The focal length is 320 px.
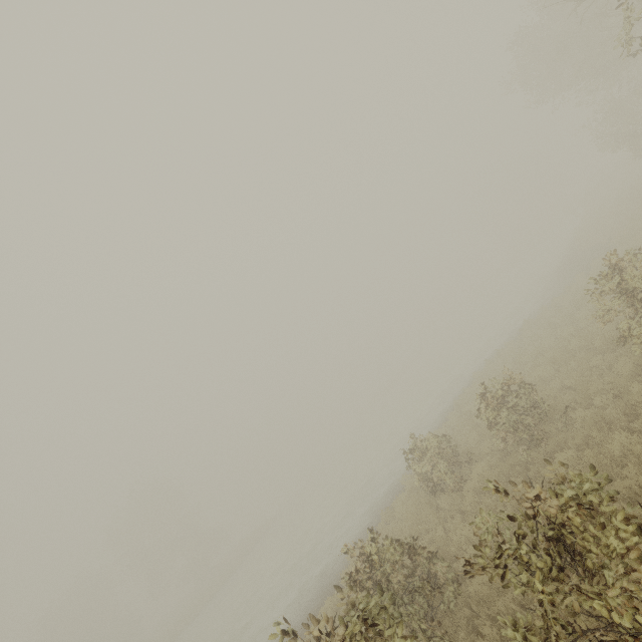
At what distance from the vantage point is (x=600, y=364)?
31.0 ft

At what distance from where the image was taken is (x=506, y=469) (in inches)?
335

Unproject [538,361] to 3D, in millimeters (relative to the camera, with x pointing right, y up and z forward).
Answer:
(8663, -1621, 12805)

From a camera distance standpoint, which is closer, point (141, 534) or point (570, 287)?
point (570, 287)

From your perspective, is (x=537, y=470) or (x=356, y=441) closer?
(x=537, y=470)

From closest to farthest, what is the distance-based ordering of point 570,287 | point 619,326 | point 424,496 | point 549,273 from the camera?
point 619,326 → point 424,496 → point 570,287 → point 549,273

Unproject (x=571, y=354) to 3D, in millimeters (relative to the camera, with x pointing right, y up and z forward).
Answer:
(8881, -1192, 11391)

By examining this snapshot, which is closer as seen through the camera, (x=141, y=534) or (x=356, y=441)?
(x=356, y=441)

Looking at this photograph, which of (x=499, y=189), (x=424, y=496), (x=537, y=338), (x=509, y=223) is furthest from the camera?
(x=499, y=189)

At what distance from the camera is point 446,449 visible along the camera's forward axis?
1052 cm

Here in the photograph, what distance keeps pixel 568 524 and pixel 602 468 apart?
4.03 m

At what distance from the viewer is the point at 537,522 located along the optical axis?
357cm

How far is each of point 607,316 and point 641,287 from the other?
3.29ft

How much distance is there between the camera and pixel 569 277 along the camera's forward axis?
21.9m

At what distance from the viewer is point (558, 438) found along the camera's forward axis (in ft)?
25.7
